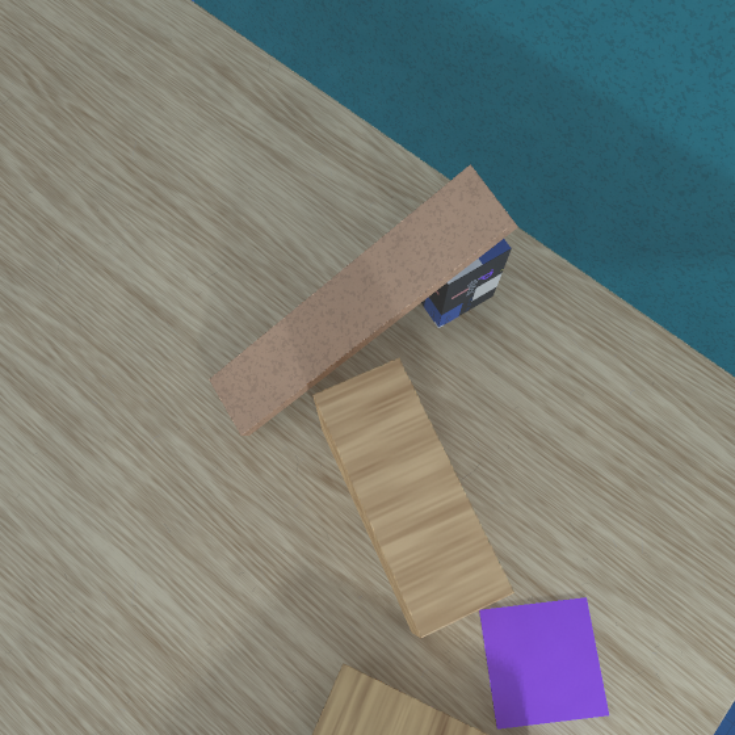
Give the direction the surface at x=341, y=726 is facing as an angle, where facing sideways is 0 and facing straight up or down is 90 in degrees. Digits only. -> 81
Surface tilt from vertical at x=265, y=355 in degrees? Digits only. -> 64
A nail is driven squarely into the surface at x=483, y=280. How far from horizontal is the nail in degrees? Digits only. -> 0
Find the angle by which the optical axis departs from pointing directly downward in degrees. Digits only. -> 18
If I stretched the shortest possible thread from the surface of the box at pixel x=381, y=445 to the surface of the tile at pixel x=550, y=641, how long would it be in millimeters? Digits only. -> 6
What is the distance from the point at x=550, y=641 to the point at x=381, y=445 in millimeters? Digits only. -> 198
